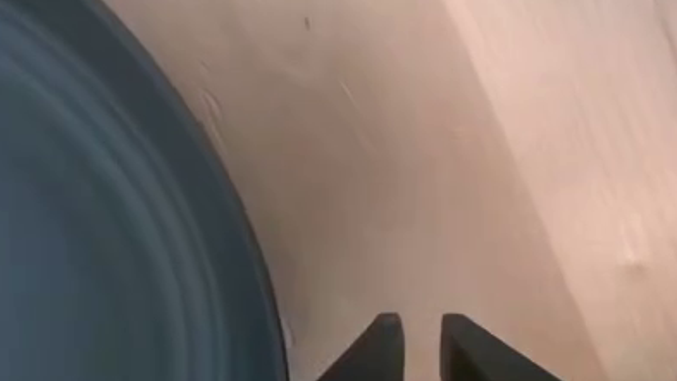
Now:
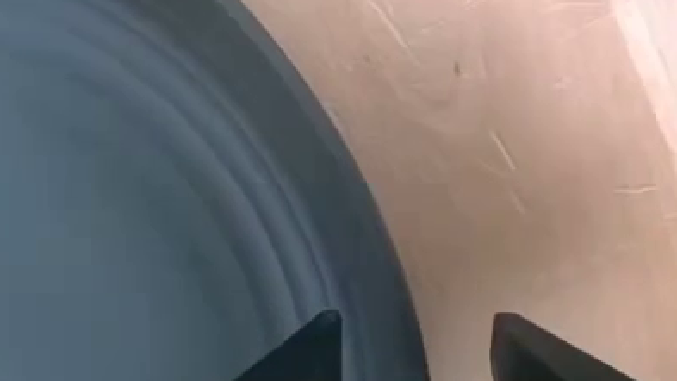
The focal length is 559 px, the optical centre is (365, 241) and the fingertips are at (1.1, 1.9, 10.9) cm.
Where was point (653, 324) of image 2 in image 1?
[482, 241]
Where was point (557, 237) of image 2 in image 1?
[397, 172]
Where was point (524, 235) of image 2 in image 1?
[371, 171]
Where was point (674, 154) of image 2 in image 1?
[491, 101]
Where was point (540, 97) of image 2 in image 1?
[378, 49]
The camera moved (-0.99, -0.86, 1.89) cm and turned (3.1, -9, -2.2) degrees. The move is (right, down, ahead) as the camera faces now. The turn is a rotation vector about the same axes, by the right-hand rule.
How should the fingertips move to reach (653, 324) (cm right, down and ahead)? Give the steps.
Match in image 1: (482, 241)
Lens distortion: small
With the camera's turn undone = (482, 241) rotated by (-3.1, 9, 2.2) degrees = (577, 279)
Parallax in x = 577 − 653 = -76 px
Pixels from centre = 577 − 365 = 212 px
Depth = (focal length × move right − pixels from centre × move ahead) / parallax = (559 × (-0.99) − 212 × 1.89) / (-76) = (-553.41 − 400.68) / (-76) = -954.09 / (-76) = 12.6 cm
Right of the camera = (x − centre x) × depth / focal length = (653 − 365) × 12.6 / 559 = 6.5 cm
Down from the camera = (y − centre y) × depth / focal length = (324 − 241) × 12.6 / 559 = 1.9 cm
Offset = (right, down, depth) − fingertips = (6.5, 1.9, 12.6) − (1.1, 1.9, 10.9) = (5.4, 0.0, 1.7) cm
Would closing now pinch that exact spot? no
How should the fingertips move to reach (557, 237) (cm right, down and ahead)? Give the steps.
Match in image 1: (397, 172)
Lens distortion: small
With the camera's turn undone = (397, 172) rotated by (-3.1, 9, 2.2) degrees = (488, 204)
Parallax in x = 488 − 557 = -69 px
Pixels from centre = 488 − 365 = 123 px
Depth = (focal length × move right − pixels from centre × move ahead) / parallax = (559 × (-0.99) − 123 × 1.89) / (-69) = (-553.41 − 232.47) / (-69) = -785.88 / (-69) = 11.4 cm
Right of the camera = (x − centre x) × depth / focal length = (557 − 365) × 11.4 / 559 = 3.9 cm
Down from the camera = (y − centre y) × depth / focal length = (237 − 241) × 11.4 / 559 = -0.1 cm
Offset = (right, down, depth) − fingertips = (3.9, -0.1, 11.4) − (1.1, 1.9, 10.9) = (2.8, -2.0, 0.5) cm
Would closing now pinch that exact spot? maybe
